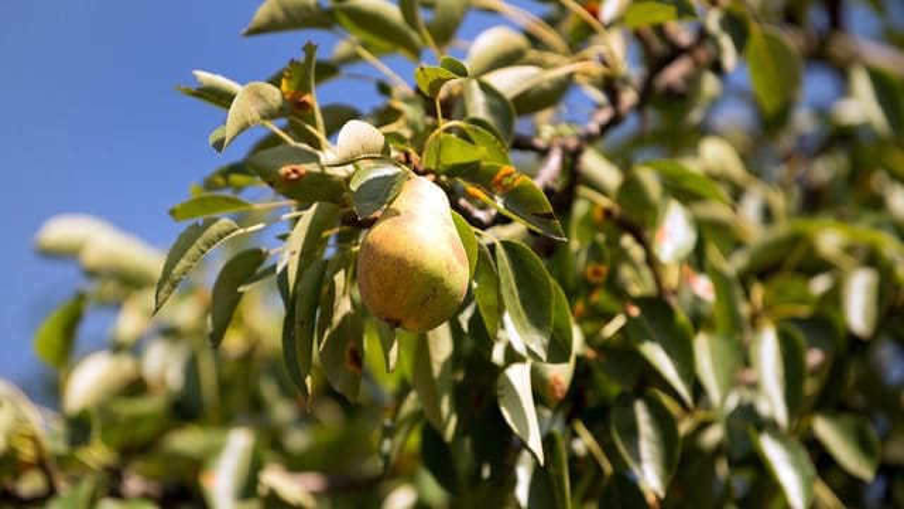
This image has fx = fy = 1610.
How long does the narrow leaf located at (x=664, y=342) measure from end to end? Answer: Roughly 3.0 in.
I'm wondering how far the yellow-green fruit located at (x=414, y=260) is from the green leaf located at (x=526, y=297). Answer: 4.3 in or so.
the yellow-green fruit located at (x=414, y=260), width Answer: The yellow-green fruit located at (x=414, y=260): about 2.2 in.
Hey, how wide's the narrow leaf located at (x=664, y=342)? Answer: About 1.4 in.
